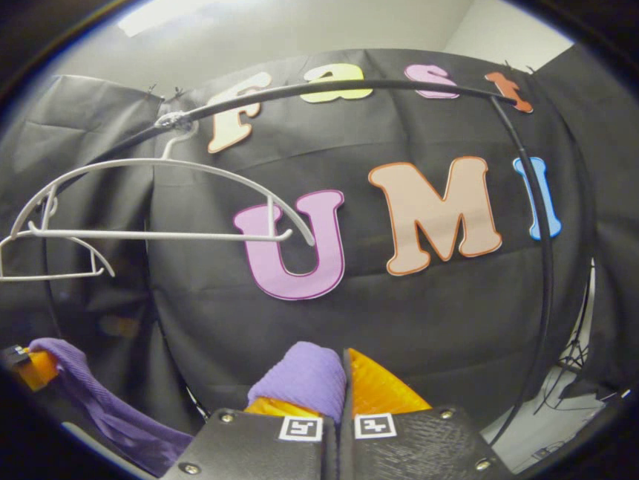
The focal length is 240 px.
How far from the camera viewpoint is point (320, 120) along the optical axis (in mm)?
616

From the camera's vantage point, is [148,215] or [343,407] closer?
[343,407]

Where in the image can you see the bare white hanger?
(169, 202)

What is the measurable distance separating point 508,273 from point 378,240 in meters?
0.395

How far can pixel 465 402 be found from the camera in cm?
46.3

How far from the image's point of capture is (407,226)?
0.547 m

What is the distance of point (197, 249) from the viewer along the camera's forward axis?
0.623m

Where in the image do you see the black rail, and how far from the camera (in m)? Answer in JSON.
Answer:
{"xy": [377, 84], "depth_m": 0.247}

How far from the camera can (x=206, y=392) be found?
551 mm

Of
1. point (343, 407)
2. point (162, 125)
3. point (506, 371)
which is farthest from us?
point (506, 371)

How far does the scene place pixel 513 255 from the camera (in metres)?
0.501

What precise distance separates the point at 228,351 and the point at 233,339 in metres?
0.050

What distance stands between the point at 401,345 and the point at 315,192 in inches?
19.80

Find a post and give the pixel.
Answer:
(544, 276)

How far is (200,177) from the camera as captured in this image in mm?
654

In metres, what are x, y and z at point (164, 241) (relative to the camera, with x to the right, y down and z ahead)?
(-0.482, -0.001, 0.628)

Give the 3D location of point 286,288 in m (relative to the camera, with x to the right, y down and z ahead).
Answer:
(-0.088, 0.143, 0.605)

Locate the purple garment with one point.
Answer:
(110, 421)

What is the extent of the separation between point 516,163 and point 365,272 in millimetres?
608

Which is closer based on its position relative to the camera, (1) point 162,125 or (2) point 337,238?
(1) point 162,125

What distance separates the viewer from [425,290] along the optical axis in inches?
21.29
